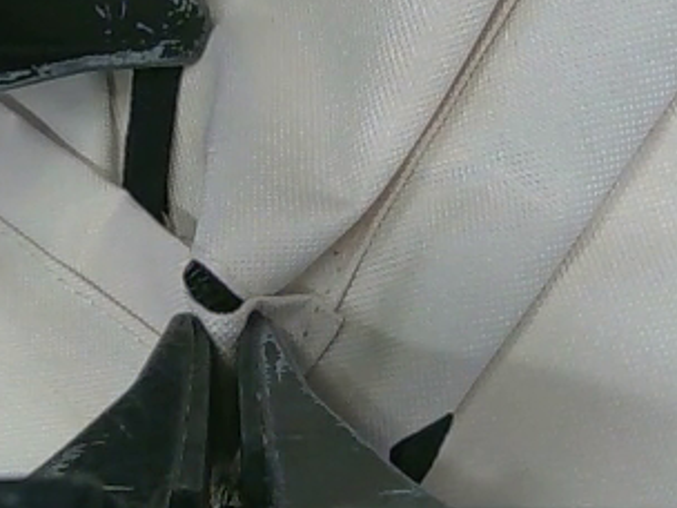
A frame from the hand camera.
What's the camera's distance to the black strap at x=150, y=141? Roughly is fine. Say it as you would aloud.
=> seventeen centimetres
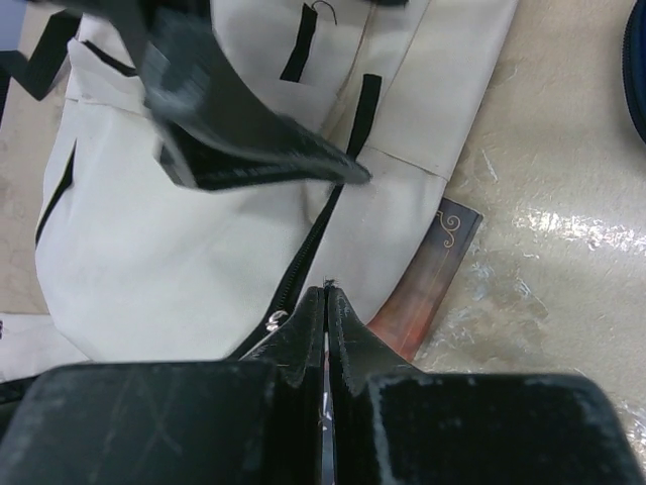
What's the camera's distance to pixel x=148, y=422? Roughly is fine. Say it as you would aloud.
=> three centimetres
